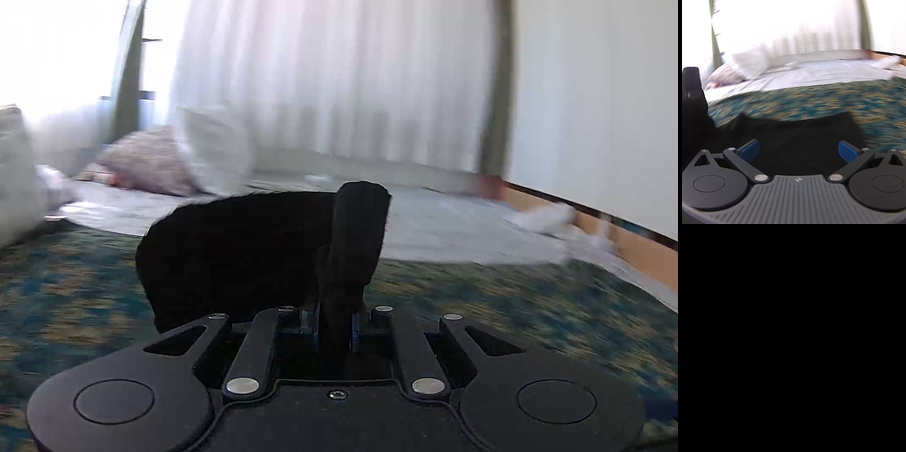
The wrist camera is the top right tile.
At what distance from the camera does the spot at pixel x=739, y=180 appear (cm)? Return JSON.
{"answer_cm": 5.2}

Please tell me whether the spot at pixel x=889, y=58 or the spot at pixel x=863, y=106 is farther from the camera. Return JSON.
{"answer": "spot at pixel x=889, y=58"}

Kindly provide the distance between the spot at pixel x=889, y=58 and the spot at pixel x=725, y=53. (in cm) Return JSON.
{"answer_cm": 213.1}

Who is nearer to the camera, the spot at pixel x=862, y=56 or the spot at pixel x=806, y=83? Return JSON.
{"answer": "spot at pixel x=806, y=83"}

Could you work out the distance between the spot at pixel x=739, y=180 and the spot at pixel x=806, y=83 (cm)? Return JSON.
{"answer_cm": 70.9}

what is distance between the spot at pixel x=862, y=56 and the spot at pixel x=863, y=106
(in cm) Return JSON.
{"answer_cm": 154.2}

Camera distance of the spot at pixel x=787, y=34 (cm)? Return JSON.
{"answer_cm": 152.5}

